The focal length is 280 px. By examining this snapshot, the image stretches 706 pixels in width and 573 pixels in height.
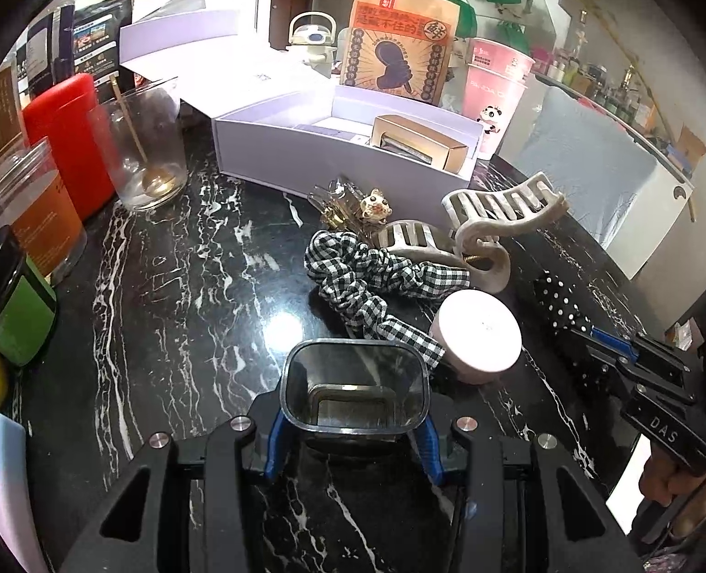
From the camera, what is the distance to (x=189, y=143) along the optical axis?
294 mm

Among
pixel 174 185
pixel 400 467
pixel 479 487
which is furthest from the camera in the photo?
pixel 174 185

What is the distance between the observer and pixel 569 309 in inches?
5.40

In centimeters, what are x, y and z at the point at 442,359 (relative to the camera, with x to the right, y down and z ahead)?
(4.3, 3.5, 12.6)

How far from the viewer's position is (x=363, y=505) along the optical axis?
0.091 metres

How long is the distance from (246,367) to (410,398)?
0.080 m

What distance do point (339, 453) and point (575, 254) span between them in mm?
295

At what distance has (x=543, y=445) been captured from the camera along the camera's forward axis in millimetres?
58

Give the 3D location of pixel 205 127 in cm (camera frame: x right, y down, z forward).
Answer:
(-22.2, -24.3, 33.4)

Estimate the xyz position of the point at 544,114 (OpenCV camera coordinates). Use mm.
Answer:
(608, -556, 612)

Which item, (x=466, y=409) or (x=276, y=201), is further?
(x=276, y=201)

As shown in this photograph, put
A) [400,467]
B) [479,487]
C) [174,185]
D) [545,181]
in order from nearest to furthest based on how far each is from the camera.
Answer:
[479,487] < [400,467] < [545,181] < [174,185]

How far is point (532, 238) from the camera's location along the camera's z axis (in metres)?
0.231

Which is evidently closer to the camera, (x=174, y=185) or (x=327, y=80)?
(x=174, y=185)

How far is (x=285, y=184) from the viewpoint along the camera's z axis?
21.9cm

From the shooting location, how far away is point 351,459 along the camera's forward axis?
0.104 meters

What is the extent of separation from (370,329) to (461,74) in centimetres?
245.0

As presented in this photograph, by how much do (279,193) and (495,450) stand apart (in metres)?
0.226

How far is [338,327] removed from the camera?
0.146m

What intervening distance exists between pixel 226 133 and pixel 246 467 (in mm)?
248

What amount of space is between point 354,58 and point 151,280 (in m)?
0.380

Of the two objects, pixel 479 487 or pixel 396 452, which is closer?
pixel 479 487

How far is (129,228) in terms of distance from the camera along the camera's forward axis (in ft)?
0.591
